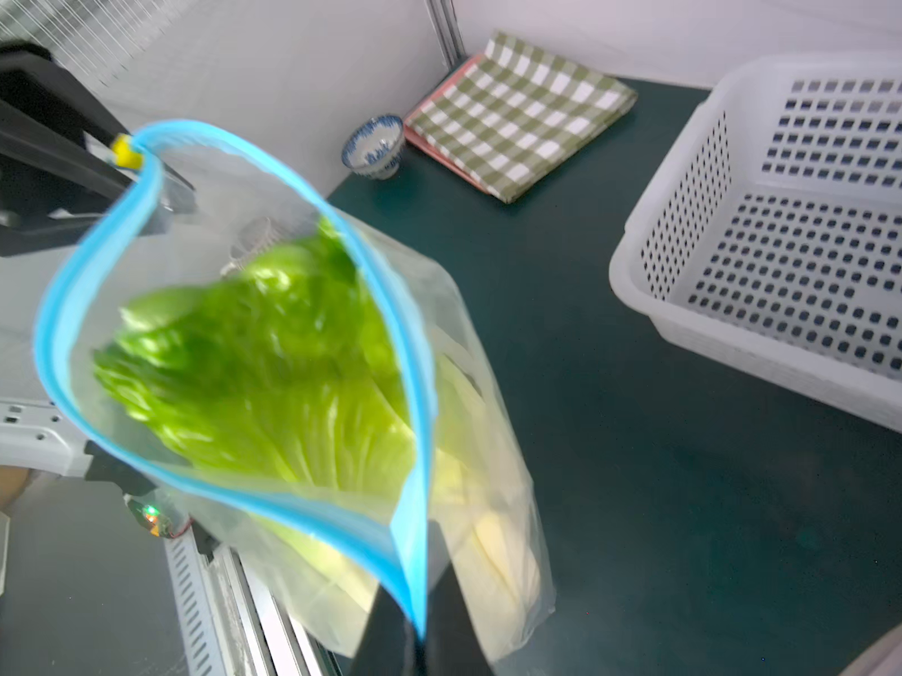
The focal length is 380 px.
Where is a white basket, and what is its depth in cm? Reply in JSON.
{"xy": [777, 261], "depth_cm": 35.3}
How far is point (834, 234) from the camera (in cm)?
34.5
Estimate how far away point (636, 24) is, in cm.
51.4
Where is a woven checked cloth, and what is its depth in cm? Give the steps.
Pixel: (525, 109)
Endpoints: (460, 169), (571, 62)
Span in the image = √((571 − 460)² + (169 − 62)²) = 154 px
Actual span ≈ 23.4 cm
Distance from the camera = focal length × actual span ÷ span in the image = 380 × 23.4 ÷ 154 = 57.7 cm
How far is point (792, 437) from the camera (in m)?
0.293
